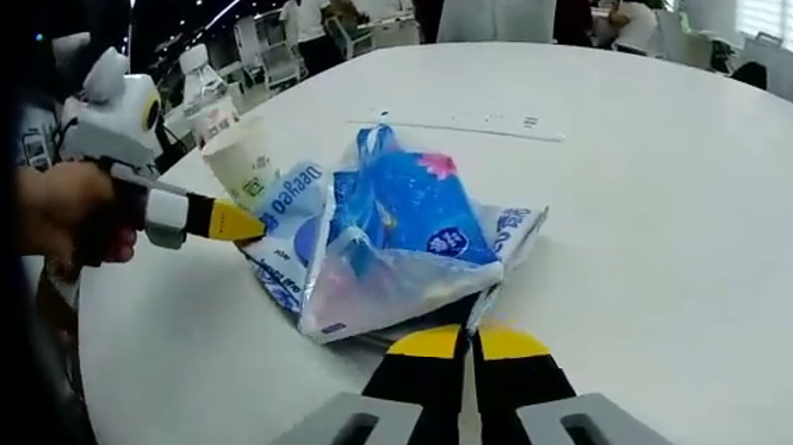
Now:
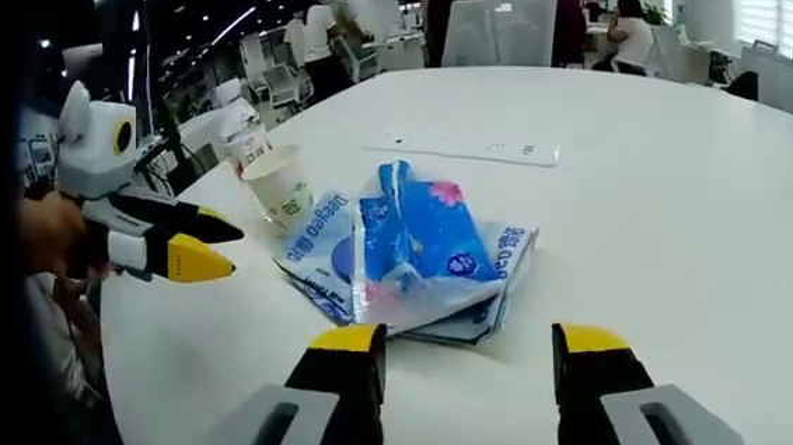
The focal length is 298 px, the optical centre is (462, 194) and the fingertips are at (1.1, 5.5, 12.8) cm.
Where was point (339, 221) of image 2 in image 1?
[309, 197]
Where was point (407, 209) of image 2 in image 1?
[381, 173]
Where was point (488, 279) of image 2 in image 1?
[481, 261]
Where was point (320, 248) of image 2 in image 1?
[284, 227]
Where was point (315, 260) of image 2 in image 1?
[277, 241]
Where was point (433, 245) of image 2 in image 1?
[412, 219]
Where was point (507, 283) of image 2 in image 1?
[505, 270]
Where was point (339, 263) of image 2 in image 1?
[301, 245]
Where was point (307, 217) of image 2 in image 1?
[273, 192]
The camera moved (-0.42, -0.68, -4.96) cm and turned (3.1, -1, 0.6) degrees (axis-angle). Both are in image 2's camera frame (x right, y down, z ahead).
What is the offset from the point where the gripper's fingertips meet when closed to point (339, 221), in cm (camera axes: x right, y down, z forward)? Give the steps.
In image 1: (309, 197)
Lens distortion: too large to triangulate
Depth: about 27.6 cm
Right of the camera: about -12.2 cm
Down from the camera: about 2.7 cm
From the fingertips = (right, down, depth) - fingertips = (-12.2, 2.7, 27.6) - (1.1, 5.5, 12.8) = (-13.3, -2.8, 14.8) cm
Would the fingertips close on that exact spot? no
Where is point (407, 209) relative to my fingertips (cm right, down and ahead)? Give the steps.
In image 1: (381, 173)
Lens distortion: small
Without the rotation = (381, 173) rotated by (-3.1, 1, -0.6) degrees = (387, 190)
Shift in x = 387 - 407 = -20 px
Pixels from centre = 387 - 462 = -75 px
Depth = (focal length * move right - pixels from centre * move ahead) / shift = (298 * (-0.42) - (-75) * (-4.96)) / (-20) = (-125.16 - 372) / (-20) = -497.16 / (-20) = 24.9 cm
Right of the camera = (x - centre x) * depth / focal length = (407 - 462) * 24.9 / 298 = -4.6 cm
Down from the camera = (y - centre y) * depth / focal length = (209 - 194) * 24.9 / 298 = 1.3 cm
From the fingertips = (right, down, depth) - fingertips = (-4.6, 1.3, 24.9) - (1.1, 5.5, 12.8) = (-5.7, -4.2, 12.1) cm
Would the fingertips close on that exact spot? no
